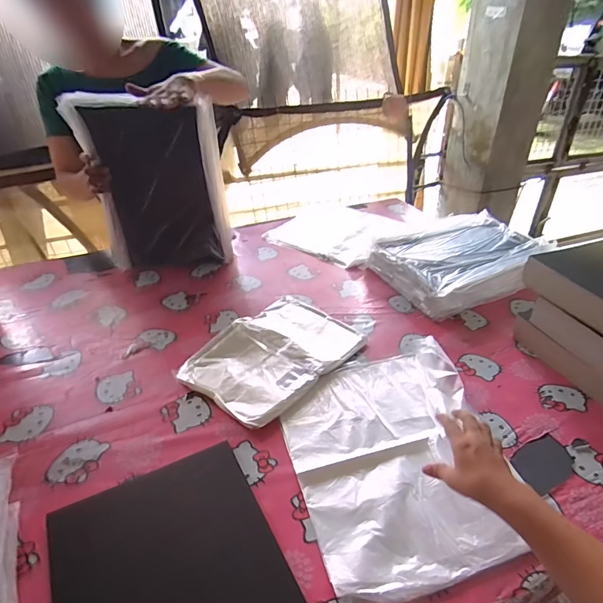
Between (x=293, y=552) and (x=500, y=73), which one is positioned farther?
(x=500, y=73)

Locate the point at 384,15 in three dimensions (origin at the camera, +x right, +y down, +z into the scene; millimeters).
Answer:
(403, -1307, 2068)

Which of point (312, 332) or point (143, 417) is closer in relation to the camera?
point (143, 417)

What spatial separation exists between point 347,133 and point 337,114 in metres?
0.099

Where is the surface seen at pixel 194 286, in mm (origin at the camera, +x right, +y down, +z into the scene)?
(-263, -29, 1107)

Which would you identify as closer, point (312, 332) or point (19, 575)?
point (19, 575)

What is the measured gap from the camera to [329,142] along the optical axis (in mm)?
2158

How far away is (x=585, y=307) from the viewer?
687 mm

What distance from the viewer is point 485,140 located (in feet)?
6.877

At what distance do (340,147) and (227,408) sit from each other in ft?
5.832

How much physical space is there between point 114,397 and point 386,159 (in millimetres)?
1903

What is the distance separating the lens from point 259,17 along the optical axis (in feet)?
6.265

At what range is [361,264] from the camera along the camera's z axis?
1.159 meters

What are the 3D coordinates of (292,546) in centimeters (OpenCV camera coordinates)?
(-1.1, 32.5, 52.3)

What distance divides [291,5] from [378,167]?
2.564ft

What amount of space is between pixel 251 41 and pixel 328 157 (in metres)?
0.560

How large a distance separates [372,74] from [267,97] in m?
0.536

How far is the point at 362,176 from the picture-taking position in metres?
2.308

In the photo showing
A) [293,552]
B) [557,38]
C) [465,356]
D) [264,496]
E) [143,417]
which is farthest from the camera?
[557,38]

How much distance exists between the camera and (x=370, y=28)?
80.69 inches

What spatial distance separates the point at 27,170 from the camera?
1.682 metres

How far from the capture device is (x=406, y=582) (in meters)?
0.459

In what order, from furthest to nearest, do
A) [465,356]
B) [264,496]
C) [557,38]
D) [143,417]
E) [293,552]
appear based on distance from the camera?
[557,38] > [465,356] > [143,417] > [264,496] > [293,552]
